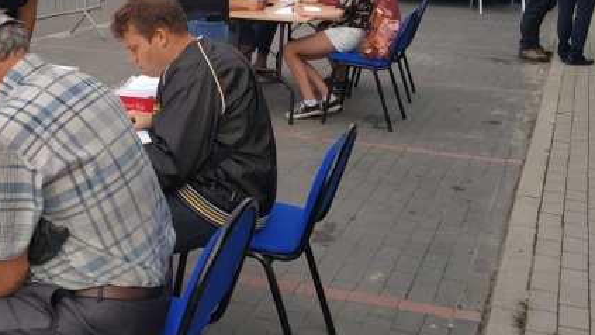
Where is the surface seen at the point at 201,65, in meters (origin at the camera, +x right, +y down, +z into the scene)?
(-0.34, -0.36, 3.67)

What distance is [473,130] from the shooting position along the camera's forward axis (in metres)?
8.35

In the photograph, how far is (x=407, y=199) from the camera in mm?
6436

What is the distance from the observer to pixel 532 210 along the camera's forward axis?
243 inches

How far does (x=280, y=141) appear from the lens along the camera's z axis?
764 centimetres

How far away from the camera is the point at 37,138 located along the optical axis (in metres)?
2.61

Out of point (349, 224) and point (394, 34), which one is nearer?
point (349, 224)

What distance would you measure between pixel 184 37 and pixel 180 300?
98 centimetres

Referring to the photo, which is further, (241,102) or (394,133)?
(394,133)

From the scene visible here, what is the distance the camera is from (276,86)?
378 inches

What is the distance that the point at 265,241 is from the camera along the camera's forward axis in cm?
408

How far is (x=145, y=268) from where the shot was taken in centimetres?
288

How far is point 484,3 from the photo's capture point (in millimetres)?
17429

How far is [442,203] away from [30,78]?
4016mm

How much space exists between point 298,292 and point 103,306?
214 cm

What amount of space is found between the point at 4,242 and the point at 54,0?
1046 cm

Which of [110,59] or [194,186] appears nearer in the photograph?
[194,186]

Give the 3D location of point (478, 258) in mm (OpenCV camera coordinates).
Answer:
(912, 455, 5510)

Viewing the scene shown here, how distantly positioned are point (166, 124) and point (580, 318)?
2069 mm

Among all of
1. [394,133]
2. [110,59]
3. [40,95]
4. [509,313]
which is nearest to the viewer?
[40,95]

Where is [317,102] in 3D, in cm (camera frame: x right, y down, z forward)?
(15, -52, 845)

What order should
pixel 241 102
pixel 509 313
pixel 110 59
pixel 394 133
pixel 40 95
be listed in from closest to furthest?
pixel 40 95 → pixel 241 102 → pixel 509 313 → pixel 394 133 → pixel 110 59

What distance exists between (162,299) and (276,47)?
30.8 feet
